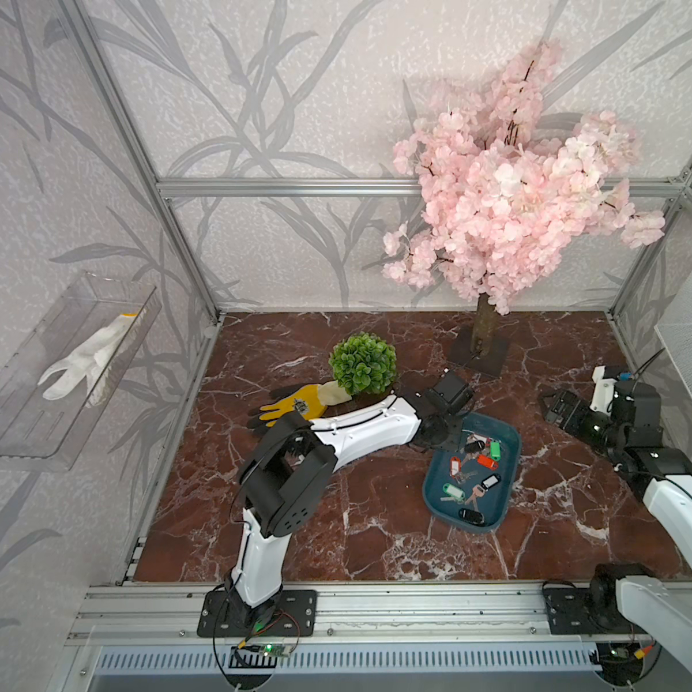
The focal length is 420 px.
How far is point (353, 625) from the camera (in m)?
0.739
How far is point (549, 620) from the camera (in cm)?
74.2
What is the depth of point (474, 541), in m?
0.832
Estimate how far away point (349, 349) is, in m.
0.957
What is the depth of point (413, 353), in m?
1.140
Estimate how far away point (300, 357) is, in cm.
113.1
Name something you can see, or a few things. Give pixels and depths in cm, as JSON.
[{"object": "green artificial potted plant", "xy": [364, 363], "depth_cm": 93.5}]
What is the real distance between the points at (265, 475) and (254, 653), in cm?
42.7
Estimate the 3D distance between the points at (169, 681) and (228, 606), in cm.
13.1
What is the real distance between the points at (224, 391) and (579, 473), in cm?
85.5
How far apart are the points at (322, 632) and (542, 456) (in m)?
0.563
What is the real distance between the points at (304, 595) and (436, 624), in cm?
23.8
